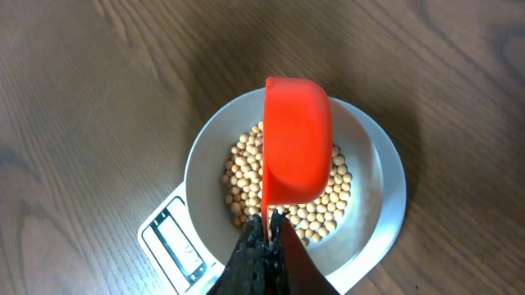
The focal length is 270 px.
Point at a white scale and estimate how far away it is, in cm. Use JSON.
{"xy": [189, 269], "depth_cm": 22.7}
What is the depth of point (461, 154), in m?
0.215
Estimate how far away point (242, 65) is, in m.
0.281
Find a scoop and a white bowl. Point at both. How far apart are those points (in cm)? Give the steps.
Scoop: pixel (298, 115), depth ≈ 10.3 cm
White bowl: pixel (239, 115), depth ≈ 18.7 cm
Gap in the image plane ≈ 3.0 cm
Depth gap = 18.7 - 10.3 = 8.4 cm
Distance = √(gap in the image plane² + depth gap²) = √(3.0² + 8.4²) = 8.9 cm
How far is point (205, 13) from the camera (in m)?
0.308
